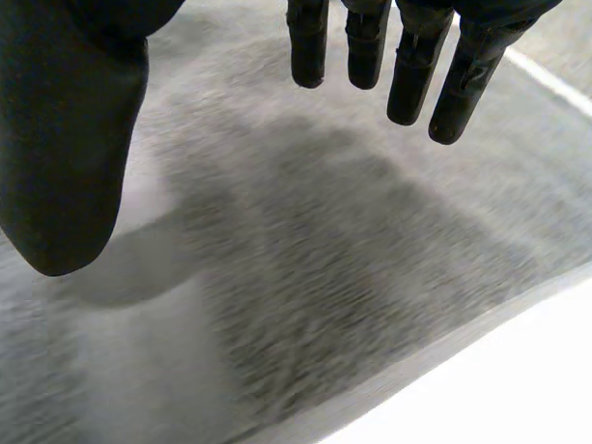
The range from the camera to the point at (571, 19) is 24.3 inches.
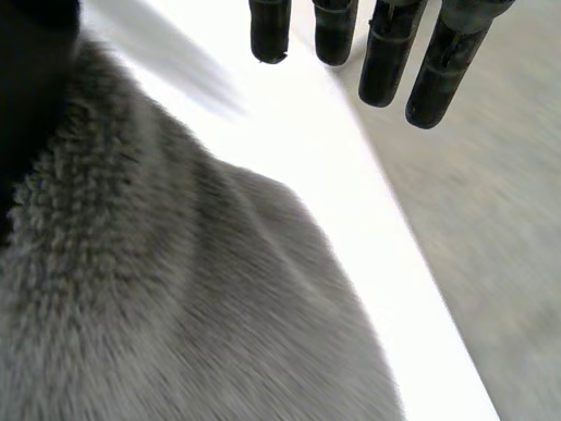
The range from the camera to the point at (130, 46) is 12.1 inches.
